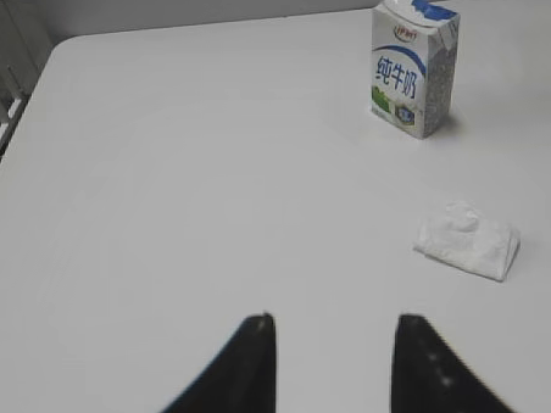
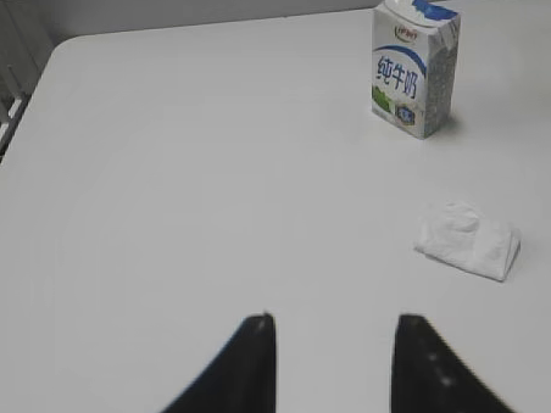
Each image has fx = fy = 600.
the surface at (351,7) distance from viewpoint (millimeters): 674
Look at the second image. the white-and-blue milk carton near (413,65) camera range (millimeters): 456
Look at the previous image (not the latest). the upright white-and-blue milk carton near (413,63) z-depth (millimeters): 455
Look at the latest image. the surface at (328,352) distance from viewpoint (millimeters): 374
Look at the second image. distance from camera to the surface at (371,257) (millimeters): 421
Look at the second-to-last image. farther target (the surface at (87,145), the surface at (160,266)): surface at (87,145)
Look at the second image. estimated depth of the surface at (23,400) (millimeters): 380
